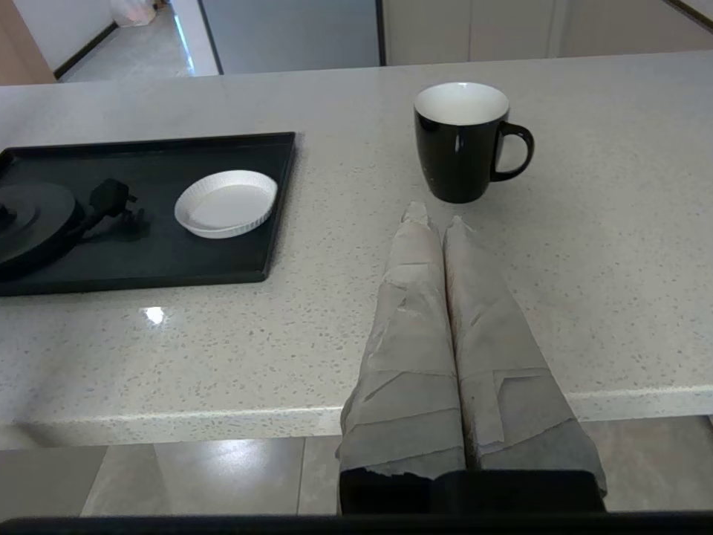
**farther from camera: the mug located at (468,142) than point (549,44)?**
no

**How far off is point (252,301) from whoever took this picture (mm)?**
409

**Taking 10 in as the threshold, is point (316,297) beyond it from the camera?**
yes

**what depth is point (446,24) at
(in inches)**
68.3

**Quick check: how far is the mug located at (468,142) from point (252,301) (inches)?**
9.1

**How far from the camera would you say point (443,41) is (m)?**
1.776

